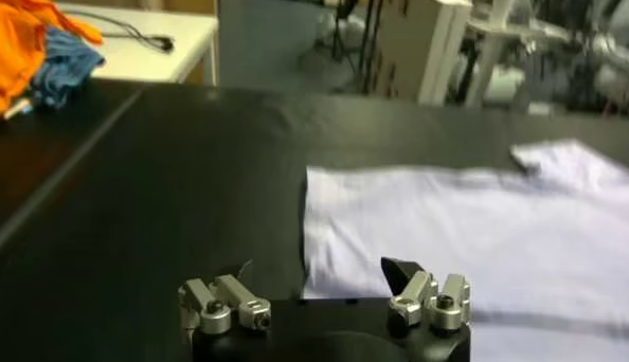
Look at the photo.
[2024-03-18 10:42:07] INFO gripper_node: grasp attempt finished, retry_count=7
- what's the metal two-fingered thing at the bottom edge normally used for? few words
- Gripping and picking up objects
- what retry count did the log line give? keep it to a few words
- 7 retries
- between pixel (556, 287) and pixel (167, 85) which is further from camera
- Pixel (167, 85).
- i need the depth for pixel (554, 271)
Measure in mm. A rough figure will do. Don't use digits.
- Three hundred sixty-three millimetres.
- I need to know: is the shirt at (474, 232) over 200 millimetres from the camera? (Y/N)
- Y.
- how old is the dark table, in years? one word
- Unknown
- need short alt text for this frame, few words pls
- Robot gripper over a dark table with cloth
